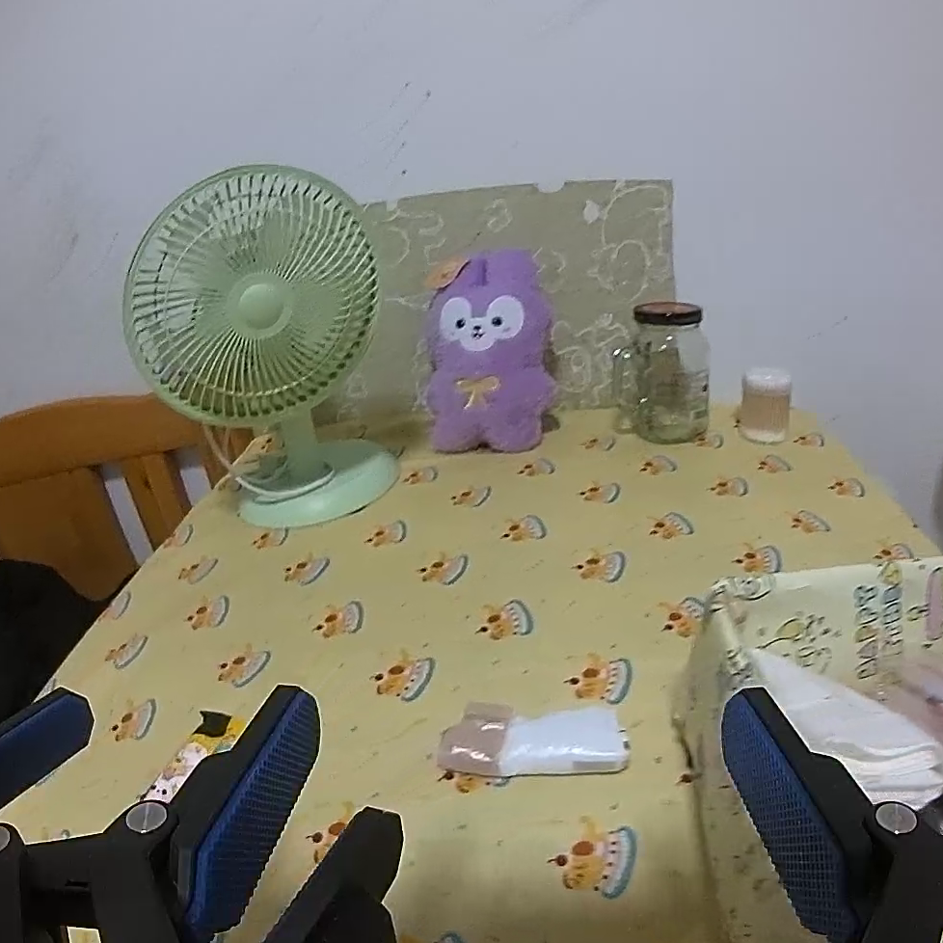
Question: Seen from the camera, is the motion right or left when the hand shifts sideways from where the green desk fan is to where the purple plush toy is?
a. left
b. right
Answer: b

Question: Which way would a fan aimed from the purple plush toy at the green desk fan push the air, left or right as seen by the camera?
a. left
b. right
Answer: a

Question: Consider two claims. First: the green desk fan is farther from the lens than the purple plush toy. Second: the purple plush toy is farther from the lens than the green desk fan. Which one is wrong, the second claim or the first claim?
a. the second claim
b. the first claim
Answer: b

